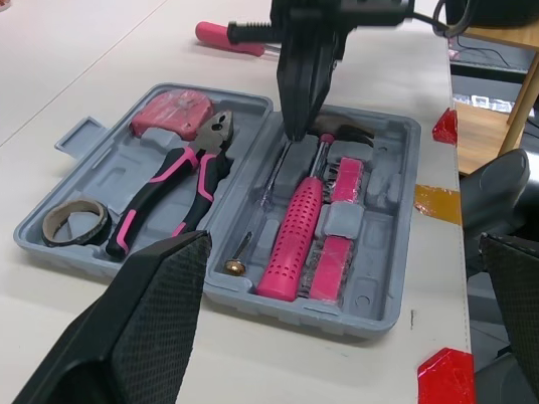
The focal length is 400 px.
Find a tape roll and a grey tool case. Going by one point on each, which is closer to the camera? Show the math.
Tape roll: at (59, 213), depth ≈ 27.4 cm
Grey tool case: at (118, 162), depth ≈ 32.1 cm
Depths: 27.4 < 32.1
Closer: tape roll
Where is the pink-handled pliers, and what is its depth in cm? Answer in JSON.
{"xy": [204, 153], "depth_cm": 31.6}
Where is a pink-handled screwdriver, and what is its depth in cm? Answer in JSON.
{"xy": [213, 34], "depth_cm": 45.4}
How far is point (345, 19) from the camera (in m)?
0.23
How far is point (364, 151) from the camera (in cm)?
31.9
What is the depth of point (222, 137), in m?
0.32
